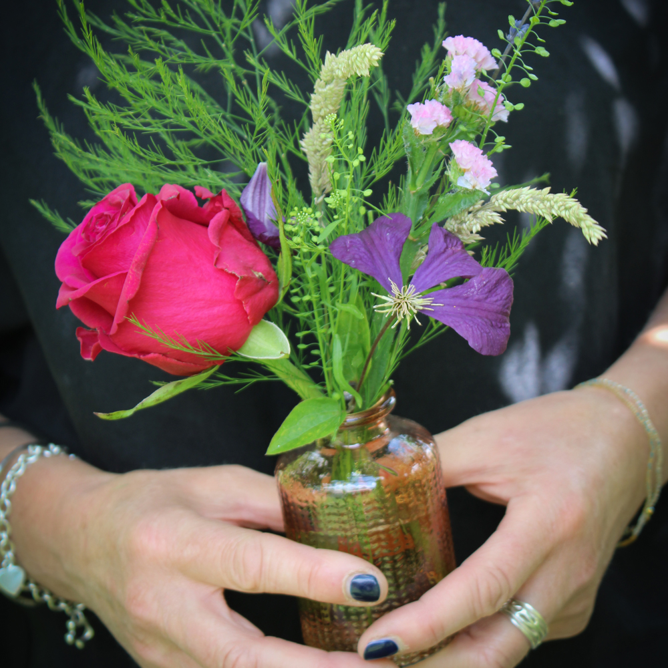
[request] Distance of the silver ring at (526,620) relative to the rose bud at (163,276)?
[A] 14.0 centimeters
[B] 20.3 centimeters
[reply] B
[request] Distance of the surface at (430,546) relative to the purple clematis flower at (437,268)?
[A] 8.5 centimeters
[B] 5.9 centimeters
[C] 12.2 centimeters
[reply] C
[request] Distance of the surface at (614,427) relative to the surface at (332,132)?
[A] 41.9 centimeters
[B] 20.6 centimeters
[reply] B
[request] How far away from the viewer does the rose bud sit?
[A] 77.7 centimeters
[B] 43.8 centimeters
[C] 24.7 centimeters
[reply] C
